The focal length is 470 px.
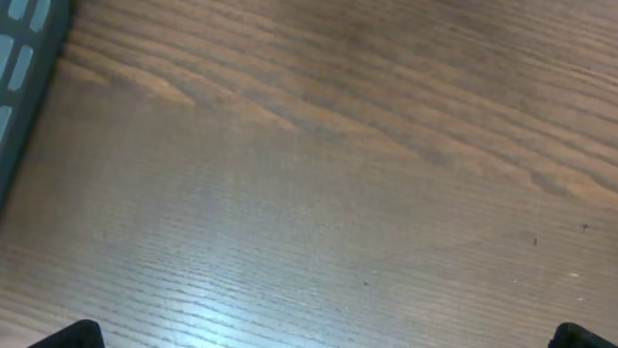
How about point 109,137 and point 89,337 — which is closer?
point 89,337

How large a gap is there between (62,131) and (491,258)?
1.027 feet

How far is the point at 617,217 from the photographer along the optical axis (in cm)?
32.6

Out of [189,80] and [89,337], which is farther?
[189,80]

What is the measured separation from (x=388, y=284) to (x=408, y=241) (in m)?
0.033

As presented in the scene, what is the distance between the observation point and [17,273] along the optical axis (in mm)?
321

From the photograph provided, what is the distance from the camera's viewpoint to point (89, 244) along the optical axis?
0.322 m

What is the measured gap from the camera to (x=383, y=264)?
1.064 feet

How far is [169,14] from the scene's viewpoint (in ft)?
1.065

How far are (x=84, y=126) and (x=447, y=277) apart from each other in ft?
0.898

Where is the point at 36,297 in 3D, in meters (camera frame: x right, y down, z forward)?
(-0.188, 0.085, 0.321)

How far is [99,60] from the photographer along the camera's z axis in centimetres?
32.4

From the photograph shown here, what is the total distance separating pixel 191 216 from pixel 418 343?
0.183 m

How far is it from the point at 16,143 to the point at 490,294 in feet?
1.101

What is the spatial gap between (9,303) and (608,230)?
0.426 meters

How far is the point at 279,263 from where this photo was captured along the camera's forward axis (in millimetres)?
323

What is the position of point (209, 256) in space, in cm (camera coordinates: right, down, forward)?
(-6.9, 5.7, 32.3)

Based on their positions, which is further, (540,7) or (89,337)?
(540,7)

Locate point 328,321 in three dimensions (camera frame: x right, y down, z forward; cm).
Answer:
(1.4, 10.4, 32.3)

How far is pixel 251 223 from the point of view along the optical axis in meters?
0.323

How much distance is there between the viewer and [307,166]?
1.064ft
